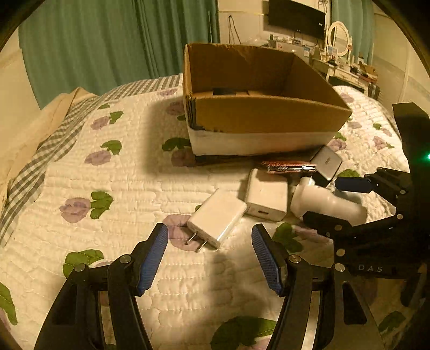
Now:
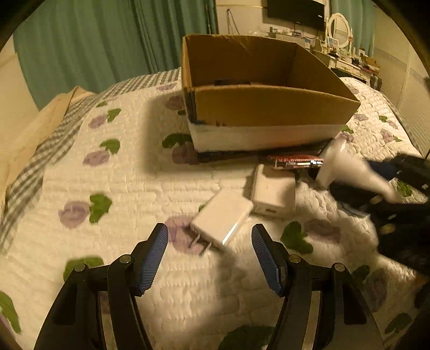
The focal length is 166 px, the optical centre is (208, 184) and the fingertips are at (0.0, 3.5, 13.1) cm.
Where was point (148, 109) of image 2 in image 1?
[149, 114]
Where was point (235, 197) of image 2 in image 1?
[229, 198]
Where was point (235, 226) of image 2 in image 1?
[229, 225]
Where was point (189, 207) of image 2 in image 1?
[186, 206]
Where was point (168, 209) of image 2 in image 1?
[166, 208]
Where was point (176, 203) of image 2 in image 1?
[174, 202]
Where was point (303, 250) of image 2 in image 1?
[294, 249]
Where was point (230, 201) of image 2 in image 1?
[225, 202]
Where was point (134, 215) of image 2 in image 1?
[134, 212]
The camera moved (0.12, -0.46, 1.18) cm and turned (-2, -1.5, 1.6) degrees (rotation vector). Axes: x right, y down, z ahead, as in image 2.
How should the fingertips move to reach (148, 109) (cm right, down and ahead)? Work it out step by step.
In image 1: (149, 114)
Lens distortion: too large to triangulate
Depth by eye ≈ 25.7 cm
Right of the camera ≈ -10.6 cm
Down from the camera ≈ -13.1 cm
From the fingertips = (right, down, depth) - fingertips = (-10.6, -13.1, 25.7) - (0.0, 3.5, 13.1) = (-10.6, -16.6, 12.6) cm
Between the fingers? no
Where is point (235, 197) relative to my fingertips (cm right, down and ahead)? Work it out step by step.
In image 1: (229, 198)
Lens distortion: small
Without the rotation = (229, 198) rotated by (2, 1.5, -1.6) degrees = (234, 192)
Shift in y = 192 - 197 = -5 px, too small to triangulate
Depth by eye ≈ 15.7 cm
Right of the camera = (x - centre x) · depth / focal length = (235 - 208) · 15.7 / 166 = 2.6 cm
Down from the camera = (y - centre y) · depth / focal length = (197 - 184) · 15.7 / 166 = 1.2 cm
From the fingertips = (right, down, depth) - fingertips = (2.6, 1.2, 15.7) - (0.0, 3.5, 13.1) = (2.6, -2.3, 2.6) cm
Between the fingers? no
